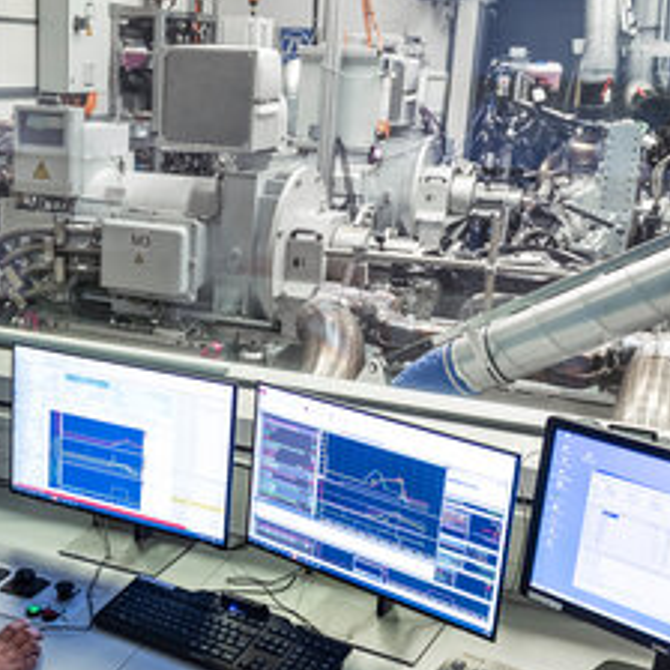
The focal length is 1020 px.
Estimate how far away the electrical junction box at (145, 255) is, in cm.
309.2
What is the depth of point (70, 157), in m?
3.199
